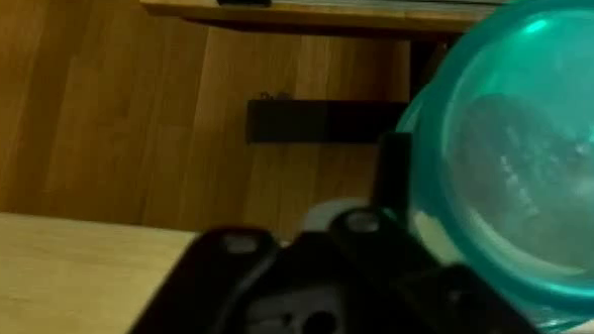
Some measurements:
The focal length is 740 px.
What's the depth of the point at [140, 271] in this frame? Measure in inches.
It's roughly 17.5in from the lens.
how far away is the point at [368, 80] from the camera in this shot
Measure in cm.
The point at [368, 80] sits about 135.3cm away.
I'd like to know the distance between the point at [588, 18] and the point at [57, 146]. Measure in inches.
roughly 51.6in
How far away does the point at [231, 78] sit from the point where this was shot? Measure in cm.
I'd estimate 137.0cm.
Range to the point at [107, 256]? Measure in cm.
About 44.7cm from the camera.
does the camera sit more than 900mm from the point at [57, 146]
Yes
